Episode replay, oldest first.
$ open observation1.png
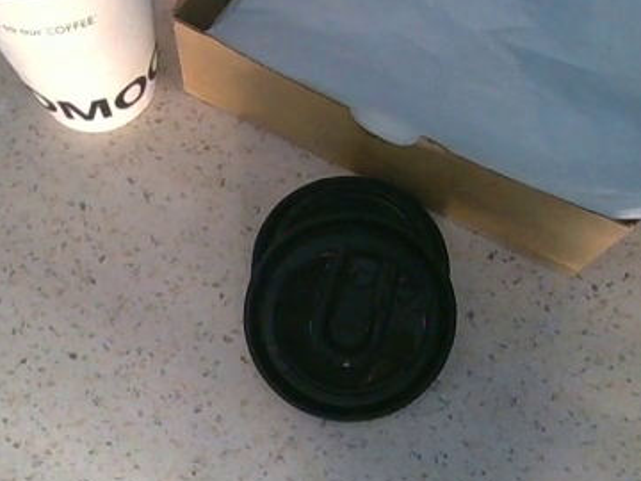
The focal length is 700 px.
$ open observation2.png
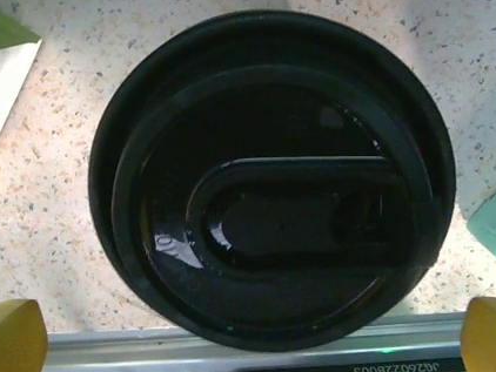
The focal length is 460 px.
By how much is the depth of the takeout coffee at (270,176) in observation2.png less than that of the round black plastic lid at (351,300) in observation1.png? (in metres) 0.195m
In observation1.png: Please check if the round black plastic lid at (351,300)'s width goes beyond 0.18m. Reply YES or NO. NO
